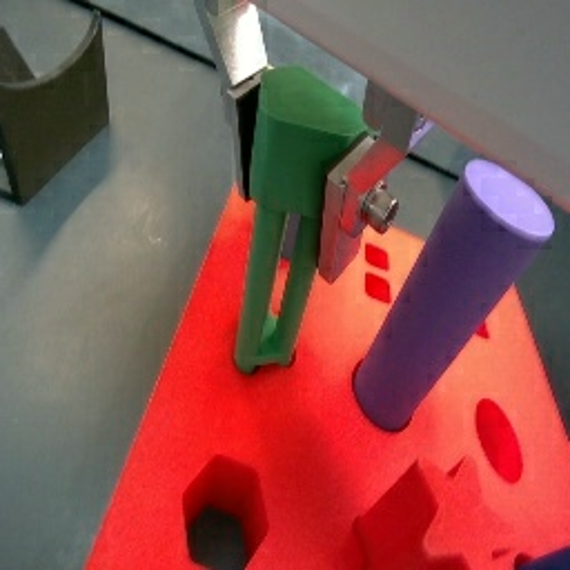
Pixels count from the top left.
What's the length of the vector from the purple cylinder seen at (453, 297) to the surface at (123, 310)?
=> 20.4 centimetres
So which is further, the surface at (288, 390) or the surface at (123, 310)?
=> the surface at (123, 310)
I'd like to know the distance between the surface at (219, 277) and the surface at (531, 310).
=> 28.0 centimetres
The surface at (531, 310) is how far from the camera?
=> 30.7 centimetres
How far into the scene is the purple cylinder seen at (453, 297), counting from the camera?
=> 13.4 centimetres
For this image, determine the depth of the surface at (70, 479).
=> 17.9 centimetres
